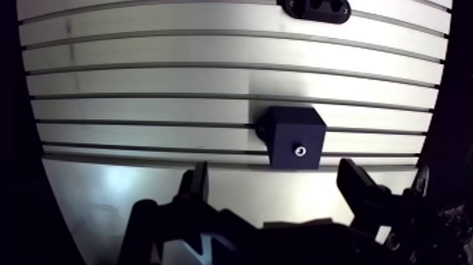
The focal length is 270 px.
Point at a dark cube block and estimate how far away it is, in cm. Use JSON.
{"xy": [292, 134], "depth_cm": 37.1}
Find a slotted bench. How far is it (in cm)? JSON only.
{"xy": [141, 77], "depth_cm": 40.9}
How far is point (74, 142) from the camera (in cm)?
46.5
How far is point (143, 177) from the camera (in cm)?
48.2
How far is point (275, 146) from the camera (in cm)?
37.9
